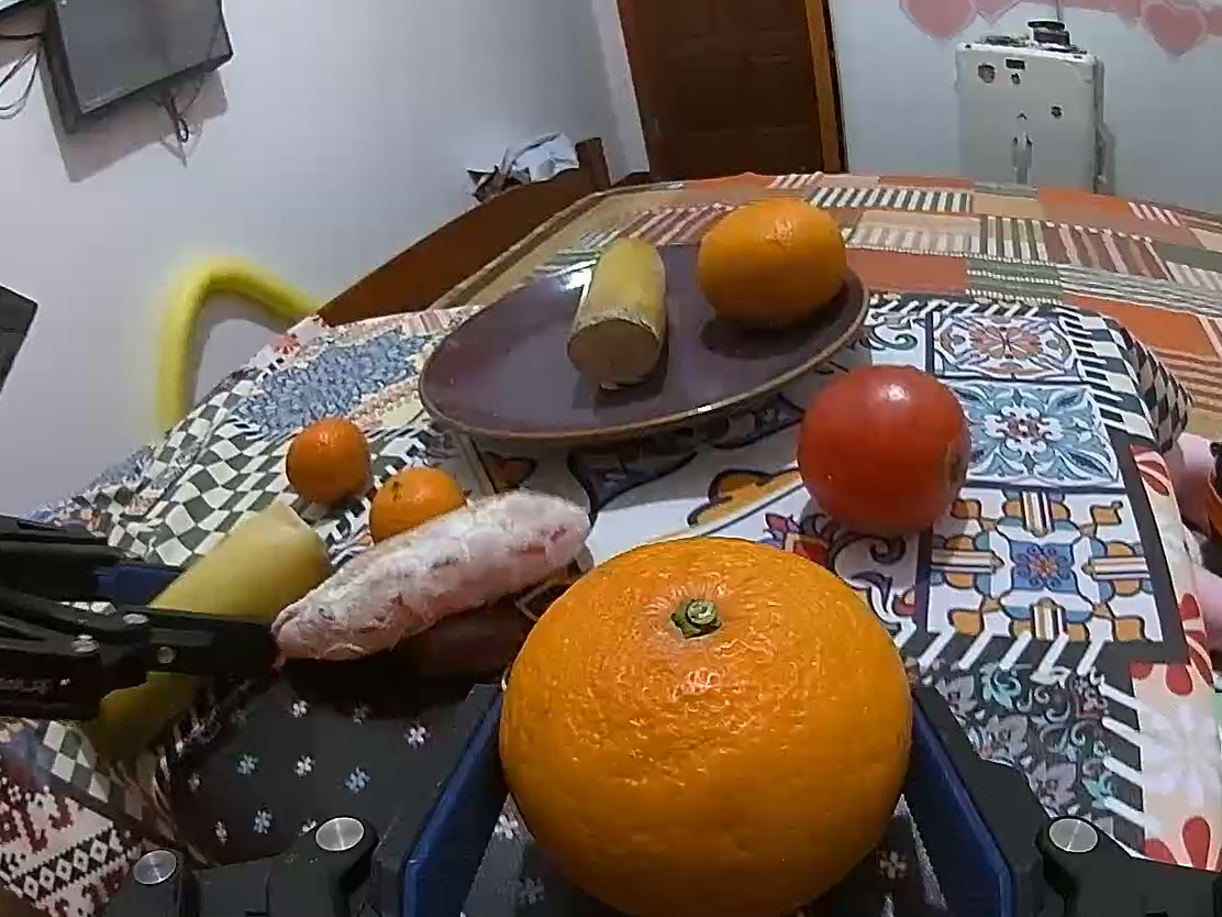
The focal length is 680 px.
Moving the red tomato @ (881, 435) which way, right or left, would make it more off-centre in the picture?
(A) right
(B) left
(A) right
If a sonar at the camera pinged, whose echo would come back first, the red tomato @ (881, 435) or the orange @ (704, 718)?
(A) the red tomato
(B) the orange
(B) the orange
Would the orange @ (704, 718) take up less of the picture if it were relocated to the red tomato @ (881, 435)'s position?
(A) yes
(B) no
(A) yes
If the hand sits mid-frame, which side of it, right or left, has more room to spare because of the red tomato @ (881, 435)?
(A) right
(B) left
(B) left
